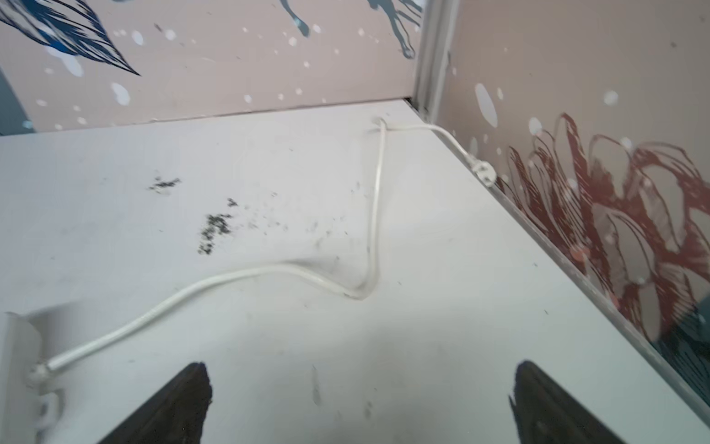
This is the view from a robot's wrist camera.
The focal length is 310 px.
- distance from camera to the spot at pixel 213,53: 16.6 in
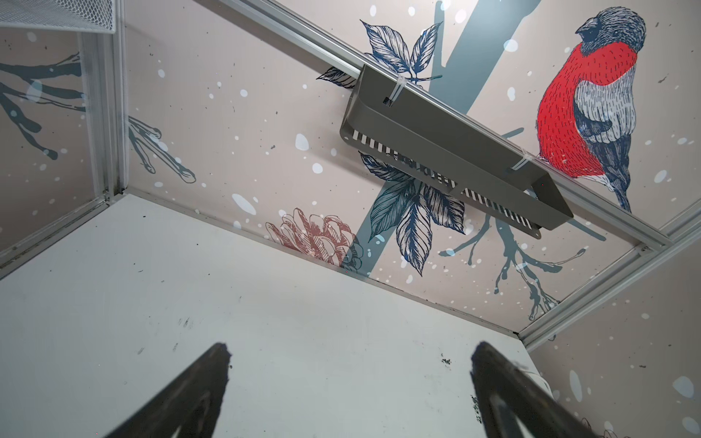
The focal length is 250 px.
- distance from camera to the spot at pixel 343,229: 24.6 in
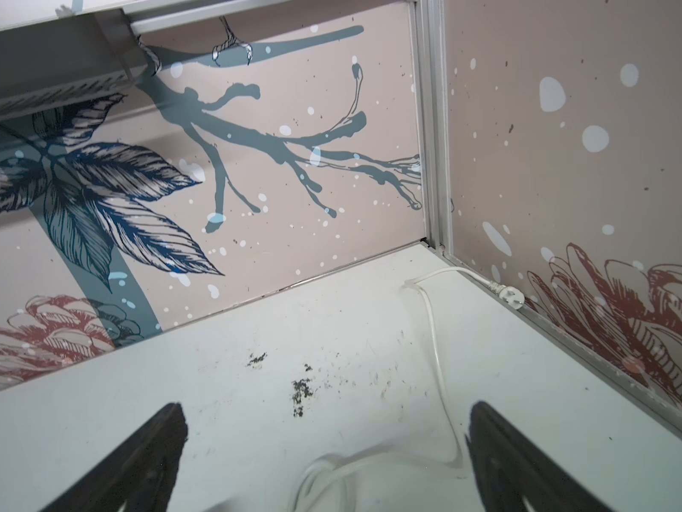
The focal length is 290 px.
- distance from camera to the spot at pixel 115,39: 10.8 in
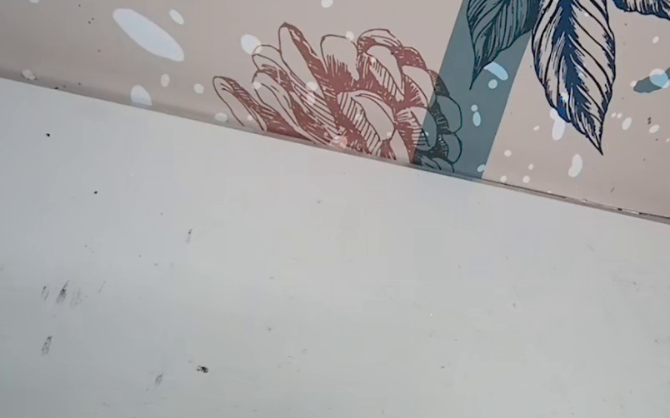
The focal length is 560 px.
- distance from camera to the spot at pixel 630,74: 22.8 in
